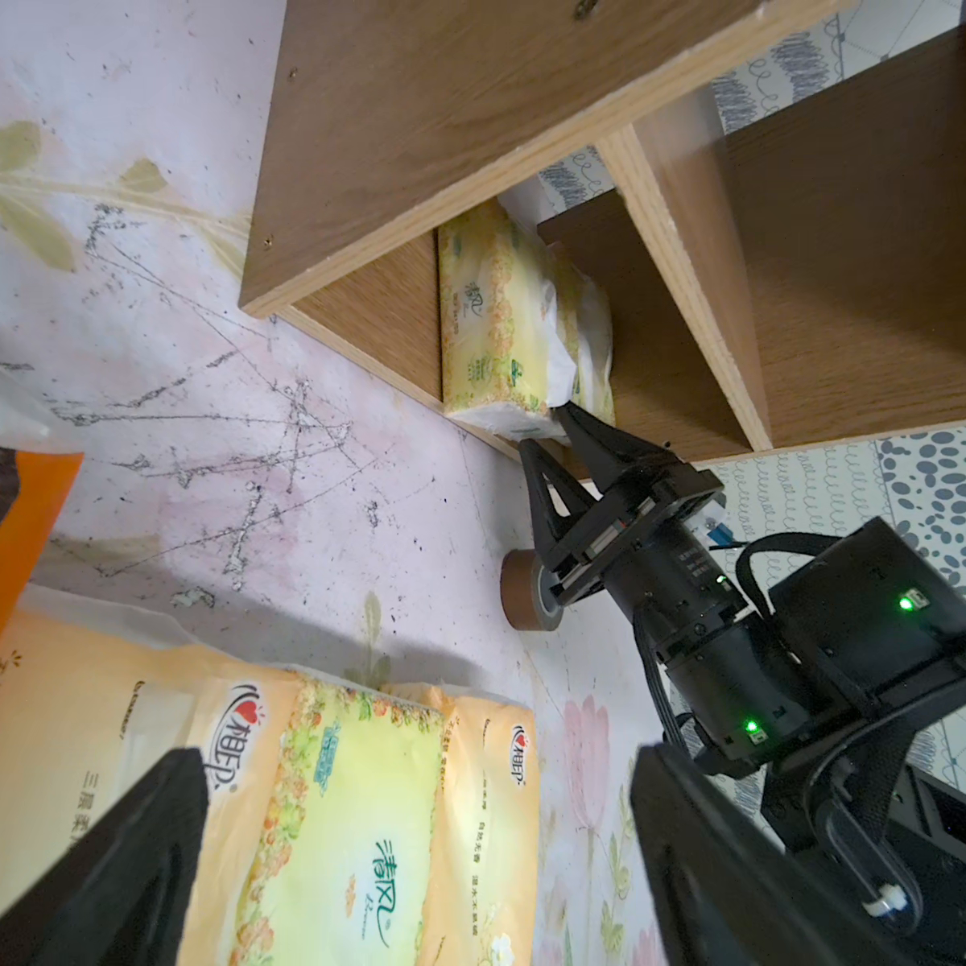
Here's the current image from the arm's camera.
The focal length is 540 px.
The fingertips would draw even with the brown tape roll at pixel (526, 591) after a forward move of 24 centimetres.
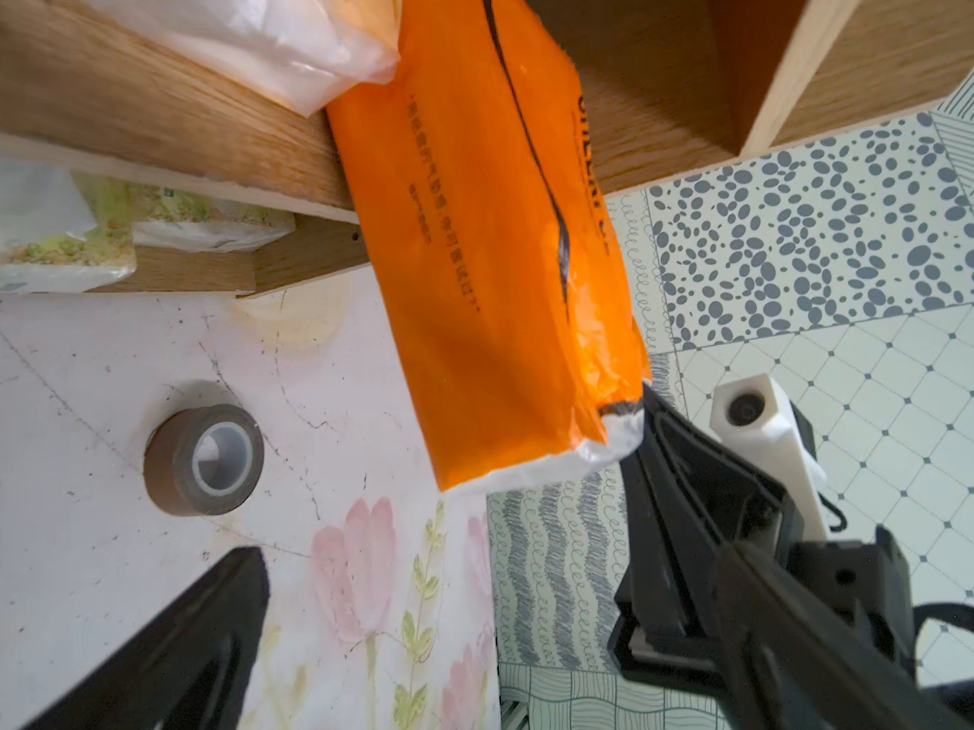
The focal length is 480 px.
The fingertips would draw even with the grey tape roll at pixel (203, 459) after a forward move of 14 centimetres.
